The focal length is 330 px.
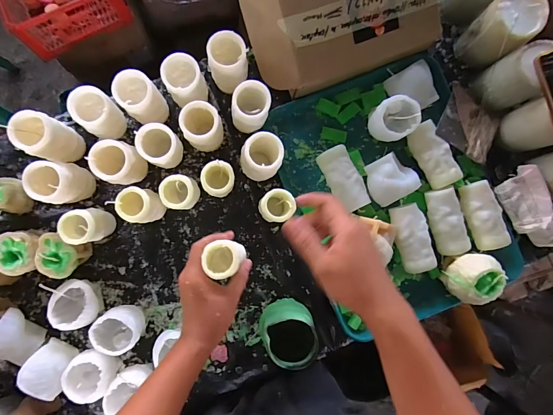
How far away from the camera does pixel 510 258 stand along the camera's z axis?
0.587 m

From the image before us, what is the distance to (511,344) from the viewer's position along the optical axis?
1284mm

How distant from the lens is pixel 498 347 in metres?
1.294

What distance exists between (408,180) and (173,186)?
0.377m

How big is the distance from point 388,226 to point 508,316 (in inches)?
42.64

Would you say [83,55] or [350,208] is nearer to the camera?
[350,208]

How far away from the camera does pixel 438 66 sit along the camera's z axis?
61.3 cm

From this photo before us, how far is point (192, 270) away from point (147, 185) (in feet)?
0.776

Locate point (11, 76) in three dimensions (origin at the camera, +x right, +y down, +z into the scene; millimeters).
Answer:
(-1035, -509, 1227)

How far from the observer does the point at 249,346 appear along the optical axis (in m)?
0.580

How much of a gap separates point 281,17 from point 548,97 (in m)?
0.420

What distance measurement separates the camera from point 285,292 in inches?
23.20

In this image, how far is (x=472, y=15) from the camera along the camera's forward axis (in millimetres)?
593

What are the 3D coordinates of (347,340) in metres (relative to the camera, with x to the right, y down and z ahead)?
(0.127, 0.240, 0.601)

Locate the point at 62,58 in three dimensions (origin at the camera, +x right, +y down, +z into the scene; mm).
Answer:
(-689, -479, 1019)

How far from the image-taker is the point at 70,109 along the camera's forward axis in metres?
0.465

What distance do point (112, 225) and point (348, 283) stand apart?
1.380 feet

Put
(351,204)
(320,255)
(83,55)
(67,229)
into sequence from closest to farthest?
(320,255) → (67,229) → (351,204) → (83,55)

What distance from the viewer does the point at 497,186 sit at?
602mm

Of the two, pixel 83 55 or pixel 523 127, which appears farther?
pixel 83 55

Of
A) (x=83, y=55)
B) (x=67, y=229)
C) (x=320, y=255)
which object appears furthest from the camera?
(x=83, y=55)

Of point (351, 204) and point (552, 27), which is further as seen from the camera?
point (552, 27)

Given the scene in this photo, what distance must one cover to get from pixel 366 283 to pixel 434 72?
456 mm
